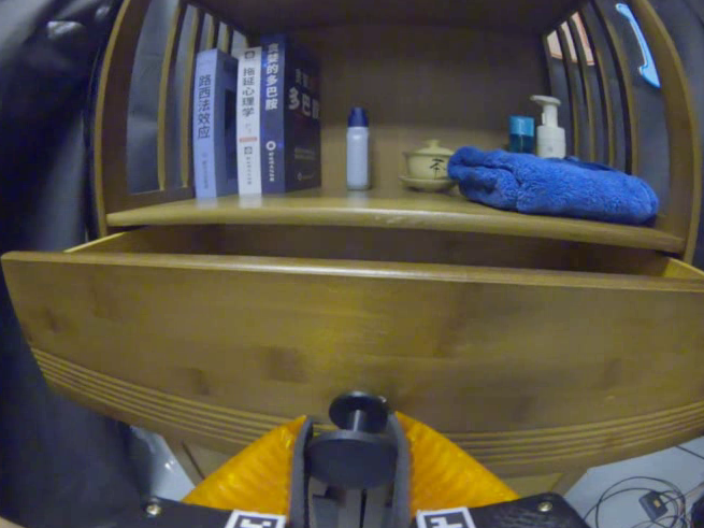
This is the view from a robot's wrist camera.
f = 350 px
dist the wooden drawer at (389, 340) to the white pump bottle at (549, 127)? -> Estimated: 47.3 cm.
Need depth of the blue cap at (358, 118) from the camera. -> Depth: 46.0 cm.
Which one is farther, camera-wise: the white pump bottle at (549, 127) or the folded blue towel at (556, 184)? -> The white pump bottle is farther.
Estimate depth: the cabinet at (400, 82). -> I'd estimate 51.6 cm.
What's the distance to the saucer at (426, 185) from the camera position? -> Maybe 45.1 cm.
How far into the scene is the dark round drawer knob at (357, 437), counting from the camera? -> About 10.7 cm from the camera.
